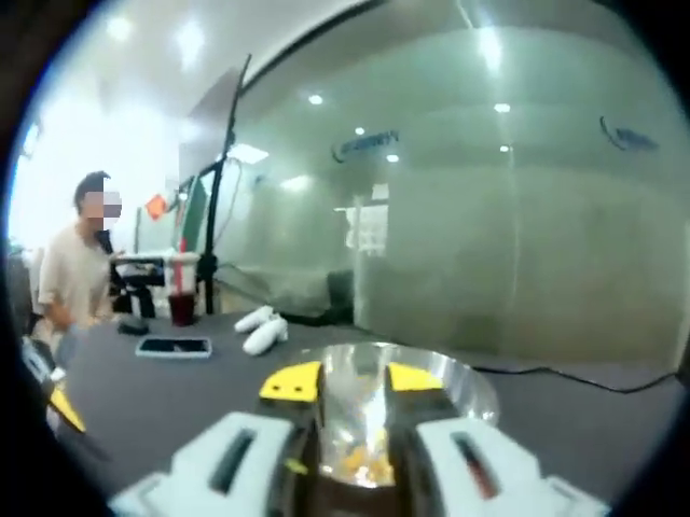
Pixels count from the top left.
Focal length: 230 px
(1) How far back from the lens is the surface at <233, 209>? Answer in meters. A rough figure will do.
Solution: 1.22
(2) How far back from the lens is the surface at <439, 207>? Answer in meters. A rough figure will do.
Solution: 0.52
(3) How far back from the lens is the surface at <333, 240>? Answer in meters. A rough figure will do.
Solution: 0.73
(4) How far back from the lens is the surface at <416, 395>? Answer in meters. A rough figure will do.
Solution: 0.07
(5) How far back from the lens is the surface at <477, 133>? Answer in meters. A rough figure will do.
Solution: 0.44
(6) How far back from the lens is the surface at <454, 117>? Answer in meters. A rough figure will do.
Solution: 0.47
